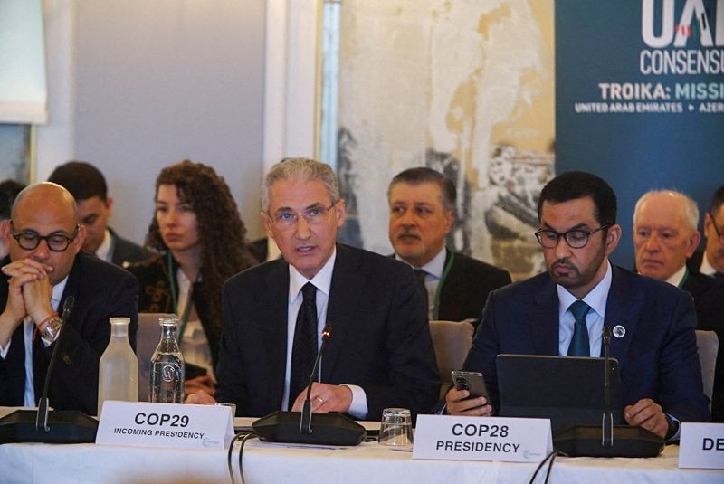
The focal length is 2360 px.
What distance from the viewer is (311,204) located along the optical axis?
7142mm

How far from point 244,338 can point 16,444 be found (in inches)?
77.8

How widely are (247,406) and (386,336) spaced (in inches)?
19.2

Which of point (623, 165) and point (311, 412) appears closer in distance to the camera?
point (311, 412)

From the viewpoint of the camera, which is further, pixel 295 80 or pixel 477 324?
pixel 295 80

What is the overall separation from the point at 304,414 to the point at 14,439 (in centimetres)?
68

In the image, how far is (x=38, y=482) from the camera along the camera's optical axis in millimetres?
5324

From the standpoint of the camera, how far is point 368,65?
11912 millimetres

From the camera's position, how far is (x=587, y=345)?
6.96m

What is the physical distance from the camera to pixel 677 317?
22.6ft

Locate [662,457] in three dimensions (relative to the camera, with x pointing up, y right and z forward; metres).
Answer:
(-0.48, 0.67, 5.23)

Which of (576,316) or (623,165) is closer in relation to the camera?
(576,316)

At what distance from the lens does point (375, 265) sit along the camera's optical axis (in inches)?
294

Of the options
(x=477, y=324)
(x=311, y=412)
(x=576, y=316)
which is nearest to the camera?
(x=311, y=412)

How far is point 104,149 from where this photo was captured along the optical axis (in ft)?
39.5

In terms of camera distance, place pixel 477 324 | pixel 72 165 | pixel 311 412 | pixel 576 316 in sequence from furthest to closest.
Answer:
1. pixel 72 165
2. pixel 477 324
3. pixel 576 316
4. pixel 311 412

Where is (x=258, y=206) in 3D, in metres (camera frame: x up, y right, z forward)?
(0.18, -0.53, 12.11)

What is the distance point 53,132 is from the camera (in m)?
12.0

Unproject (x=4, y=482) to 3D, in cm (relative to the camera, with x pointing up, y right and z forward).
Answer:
(-55, -82, 539)

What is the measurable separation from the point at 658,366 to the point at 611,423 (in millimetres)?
1703

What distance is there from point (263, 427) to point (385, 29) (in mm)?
6565

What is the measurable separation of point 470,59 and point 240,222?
5.84 ft

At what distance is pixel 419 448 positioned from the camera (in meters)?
5.10
